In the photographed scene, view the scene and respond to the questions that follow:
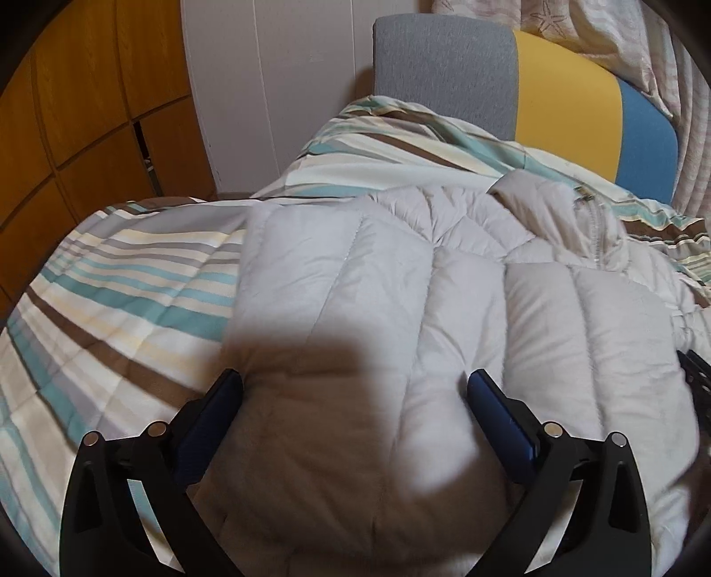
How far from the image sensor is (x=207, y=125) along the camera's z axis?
104.4 centimetres

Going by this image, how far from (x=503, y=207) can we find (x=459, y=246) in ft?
0.280

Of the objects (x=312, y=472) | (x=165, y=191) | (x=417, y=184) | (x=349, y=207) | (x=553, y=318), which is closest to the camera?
(x=312, y=472)

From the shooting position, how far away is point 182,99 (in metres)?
0.845

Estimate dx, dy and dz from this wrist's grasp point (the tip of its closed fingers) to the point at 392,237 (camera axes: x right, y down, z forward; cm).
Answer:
(1.9, -6.5, 1.0)

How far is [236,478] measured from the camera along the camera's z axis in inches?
3.06

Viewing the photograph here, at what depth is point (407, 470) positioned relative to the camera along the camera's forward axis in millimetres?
80

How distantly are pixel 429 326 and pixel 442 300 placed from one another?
16 mm

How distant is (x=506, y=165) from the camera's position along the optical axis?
1.623 ft

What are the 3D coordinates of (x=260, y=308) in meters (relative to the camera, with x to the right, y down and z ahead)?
(-0.041, 0.006, 0.112)

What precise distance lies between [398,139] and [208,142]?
4.013 ft

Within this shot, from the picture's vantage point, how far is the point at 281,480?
7.7cm

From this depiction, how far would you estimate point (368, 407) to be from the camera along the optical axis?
0.302 feet

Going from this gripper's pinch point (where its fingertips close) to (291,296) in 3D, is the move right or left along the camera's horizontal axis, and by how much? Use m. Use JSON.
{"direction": "left", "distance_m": 0.027}

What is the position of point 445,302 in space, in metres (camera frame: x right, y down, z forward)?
(0.041, 0.003, 0.121)

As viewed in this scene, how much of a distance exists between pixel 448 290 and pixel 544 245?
0.113 m

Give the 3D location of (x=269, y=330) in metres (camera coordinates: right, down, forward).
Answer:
(-0.036, 0.015, 0.108)

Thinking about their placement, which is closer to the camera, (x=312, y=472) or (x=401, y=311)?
(x=312, y=472)

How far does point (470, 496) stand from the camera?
0.071m

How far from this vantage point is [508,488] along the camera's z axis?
7.1 cm

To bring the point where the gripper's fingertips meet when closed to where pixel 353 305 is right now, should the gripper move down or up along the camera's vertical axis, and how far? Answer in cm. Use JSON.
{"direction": "up", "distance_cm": 3.1}

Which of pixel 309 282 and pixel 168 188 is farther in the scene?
pixel 168 188

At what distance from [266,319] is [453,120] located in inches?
26.34

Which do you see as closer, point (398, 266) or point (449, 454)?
point (449, 454)

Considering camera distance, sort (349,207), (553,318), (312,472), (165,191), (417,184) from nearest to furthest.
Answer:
(312,472) → (553,318) → (349,207) → (417,184) → (165,191)

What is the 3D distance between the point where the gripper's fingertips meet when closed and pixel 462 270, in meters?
0.074

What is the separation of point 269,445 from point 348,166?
33.5cm
